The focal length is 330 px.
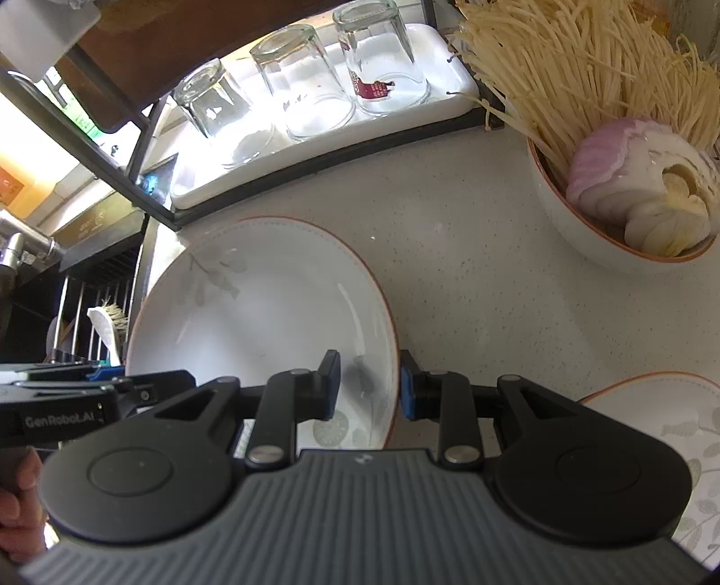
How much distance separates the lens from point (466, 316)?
0.177 metres

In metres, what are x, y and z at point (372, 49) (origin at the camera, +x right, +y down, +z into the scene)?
(0.007, -0.168, 0.205)

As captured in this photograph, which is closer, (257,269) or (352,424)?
(352,424)

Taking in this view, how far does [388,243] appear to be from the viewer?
20.6 cm

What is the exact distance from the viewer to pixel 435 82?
0.741 ft

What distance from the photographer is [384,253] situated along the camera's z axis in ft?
0.671

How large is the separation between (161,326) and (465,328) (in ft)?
0.653

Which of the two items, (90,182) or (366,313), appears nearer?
(366,313)

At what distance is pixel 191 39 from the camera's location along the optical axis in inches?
7.28

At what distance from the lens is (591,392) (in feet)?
0.462

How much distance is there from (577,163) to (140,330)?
27.0 cm

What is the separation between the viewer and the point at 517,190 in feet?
0.646

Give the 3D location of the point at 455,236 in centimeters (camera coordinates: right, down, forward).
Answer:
(5.7, -2.4, 19.7)

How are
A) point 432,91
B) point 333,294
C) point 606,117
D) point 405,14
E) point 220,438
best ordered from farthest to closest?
point 405,14 → point 432,91 → point 333,294 → point 606,117 → point 220,438

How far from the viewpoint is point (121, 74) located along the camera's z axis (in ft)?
0.611

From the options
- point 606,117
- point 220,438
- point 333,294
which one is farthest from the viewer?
point 333,294

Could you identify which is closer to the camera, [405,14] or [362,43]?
[362,43]

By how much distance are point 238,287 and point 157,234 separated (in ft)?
0.495

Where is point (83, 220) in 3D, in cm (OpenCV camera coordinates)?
(-42.5, -8.3, 36.4)

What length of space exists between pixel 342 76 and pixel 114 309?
385 mm

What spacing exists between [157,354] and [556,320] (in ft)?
0.840

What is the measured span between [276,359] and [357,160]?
154 mm

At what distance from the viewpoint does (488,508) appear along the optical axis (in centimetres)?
4.0
